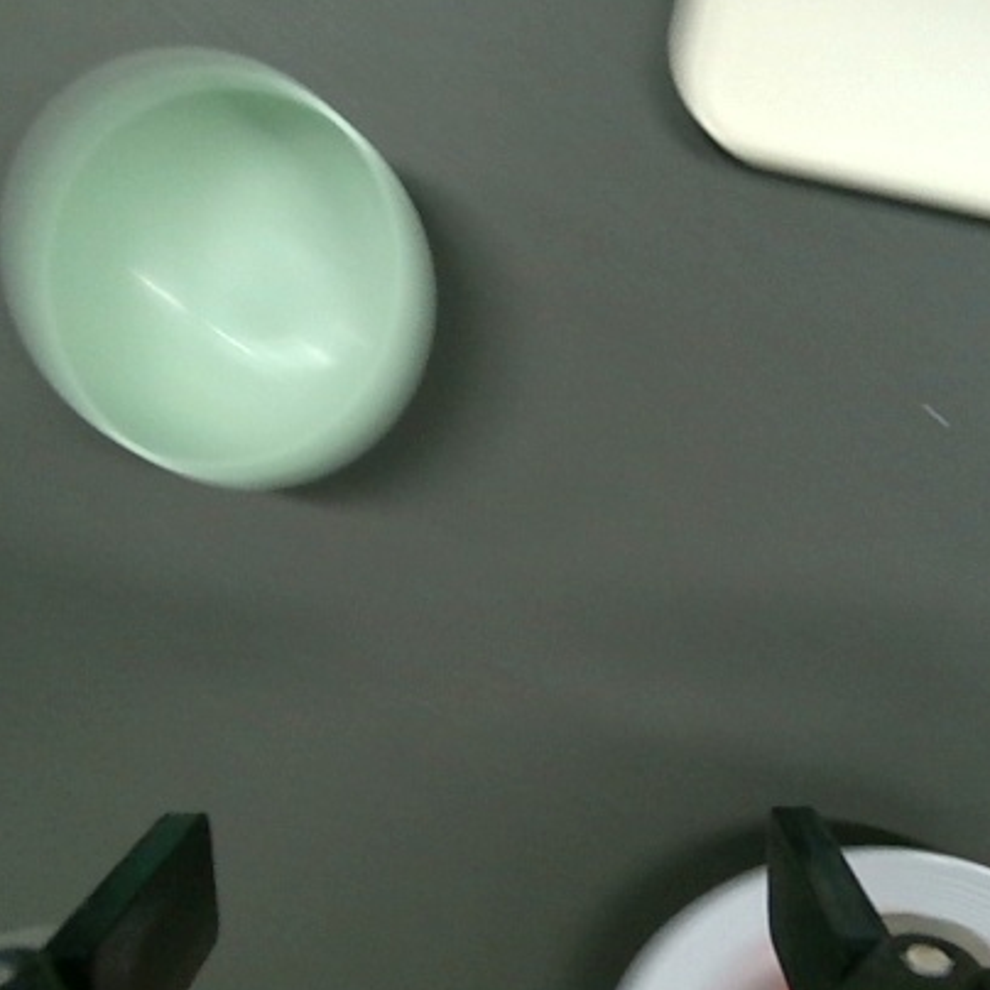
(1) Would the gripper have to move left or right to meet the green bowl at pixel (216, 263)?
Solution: left
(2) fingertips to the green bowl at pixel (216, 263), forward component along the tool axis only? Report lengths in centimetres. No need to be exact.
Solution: 21
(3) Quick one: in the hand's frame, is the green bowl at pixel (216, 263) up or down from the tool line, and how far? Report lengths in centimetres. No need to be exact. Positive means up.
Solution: 14
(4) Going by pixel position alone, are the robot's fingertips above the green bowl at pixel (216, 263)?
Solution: no
